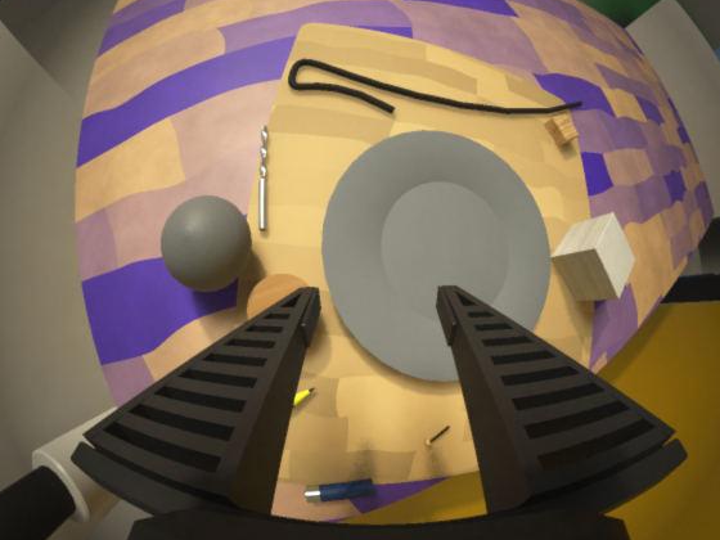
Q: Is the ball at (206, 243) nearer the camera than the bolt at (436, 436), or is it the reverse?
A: ball
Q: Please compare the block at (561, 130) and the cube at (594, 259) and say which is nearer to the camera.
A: cube
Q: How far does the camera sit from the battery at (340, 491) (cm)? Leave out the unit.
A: 16.3
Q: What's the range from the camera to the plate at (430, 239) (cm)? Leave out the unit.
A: 20.1
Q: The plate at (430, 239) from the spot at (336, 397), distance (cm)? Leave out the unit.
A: 12.9
